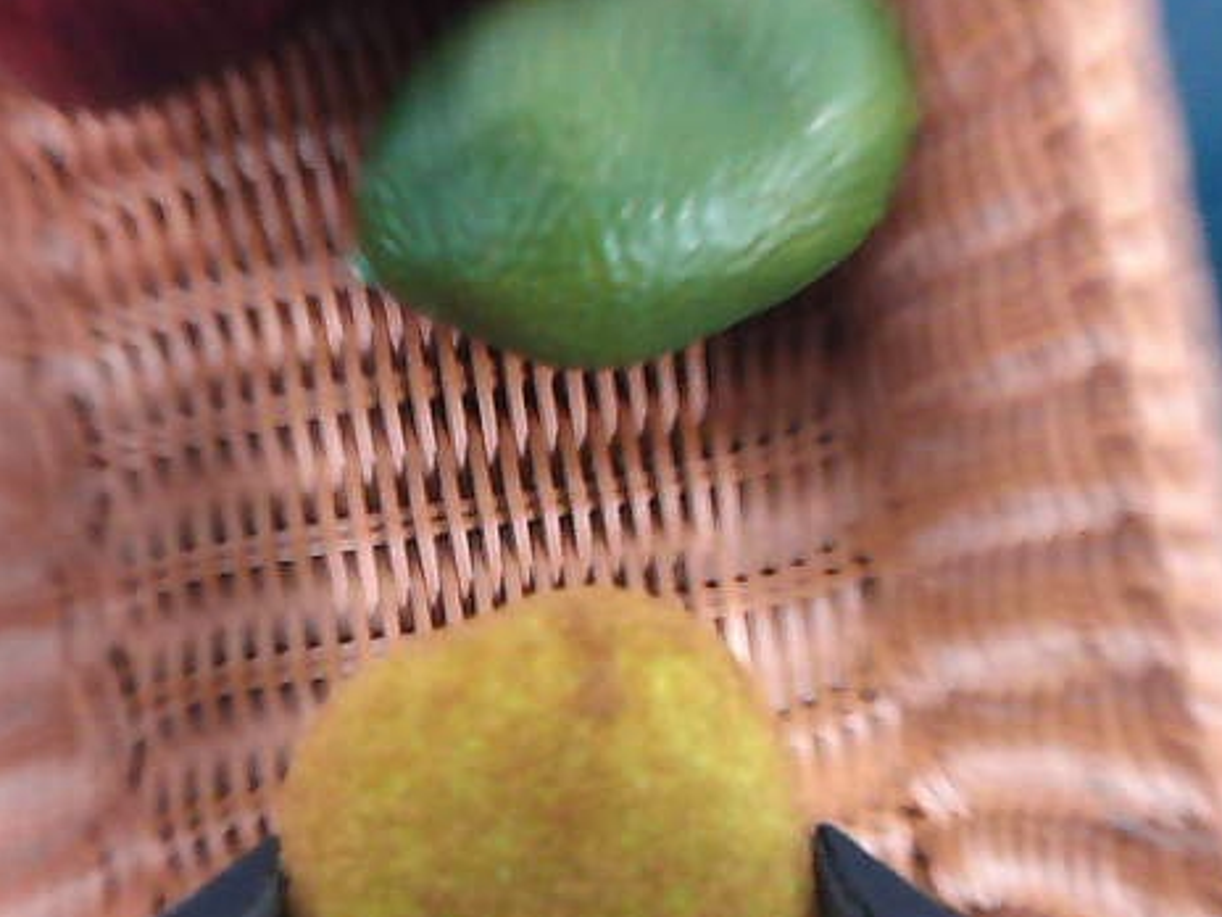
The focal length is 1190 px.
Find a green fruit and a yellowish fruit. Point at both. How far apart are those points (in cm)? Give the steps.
Green fruit: pixel (628, 143), depth ≈ 15.8 cm
Yellowish fruit: pixel (549, 910), depth ≈ 10.4 cm
Gap in the image plane ≈ 8.7 cm
Depth gap = 15.8 - 10.4 = 5.4 cm
Distance = √(gap in the image plane² + depth gap²) = √(8.7² + 5.4²) = 10.2 cm
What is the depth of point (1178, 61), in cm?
22.0
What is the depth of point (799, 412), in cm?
20.7
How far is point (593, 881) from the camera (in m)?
0.104
